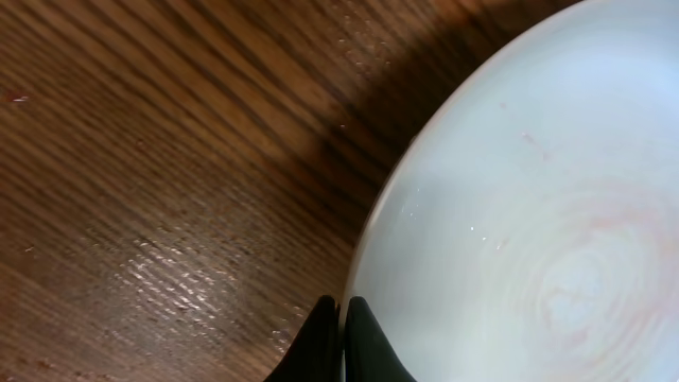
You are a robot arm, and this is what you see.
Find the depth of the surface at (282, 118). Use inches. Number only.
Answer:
4.3
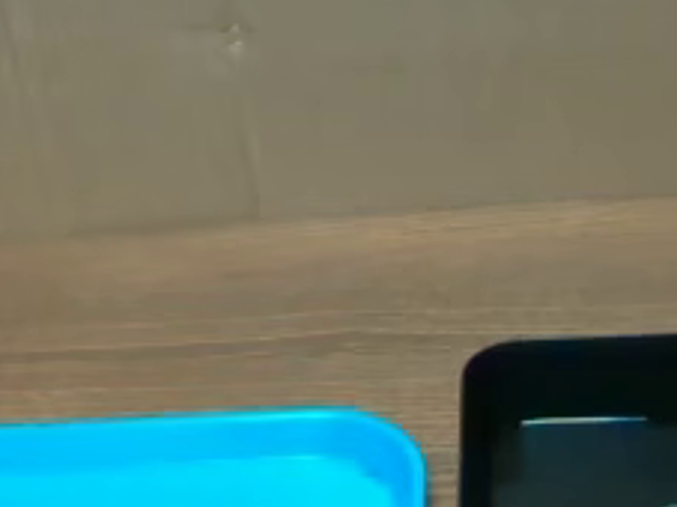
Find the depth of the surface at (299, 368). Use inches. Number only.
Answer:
18.9
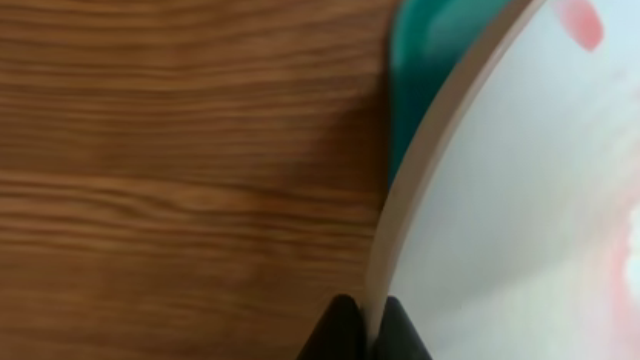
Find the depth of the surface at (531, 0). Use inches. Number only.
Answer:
3.5
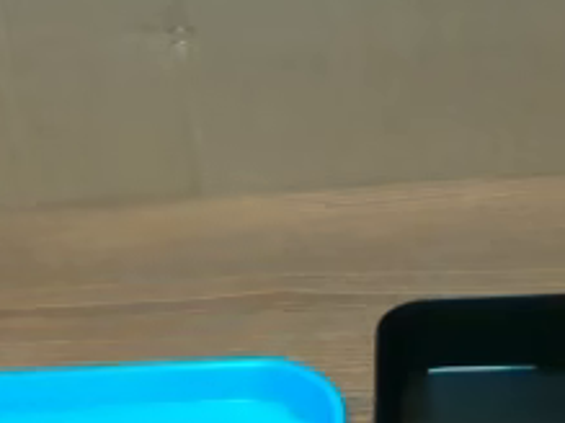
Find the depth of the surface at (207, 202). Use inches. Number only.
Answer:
25.4
